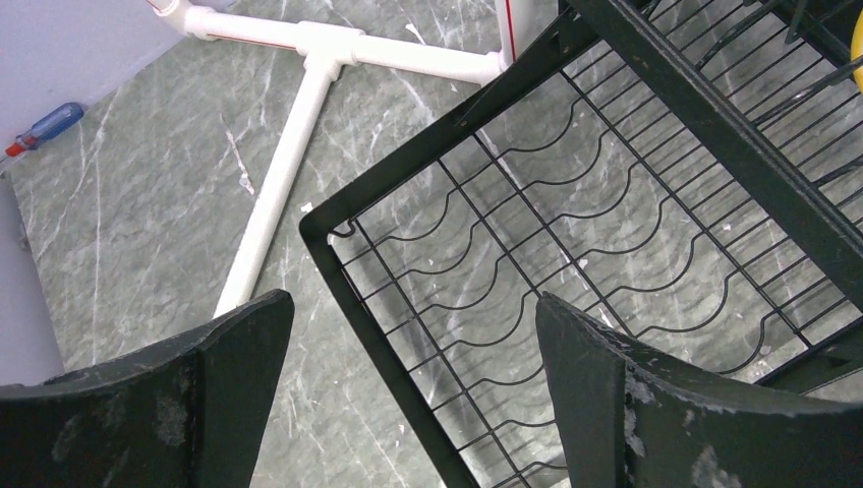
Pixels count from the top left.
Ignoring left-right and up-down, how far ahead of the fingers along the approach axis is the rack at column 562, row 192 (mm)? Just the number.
191
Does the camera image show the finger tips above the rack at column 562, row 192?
no
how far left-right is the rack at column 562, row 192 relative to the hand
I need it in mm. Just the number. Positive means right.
+116
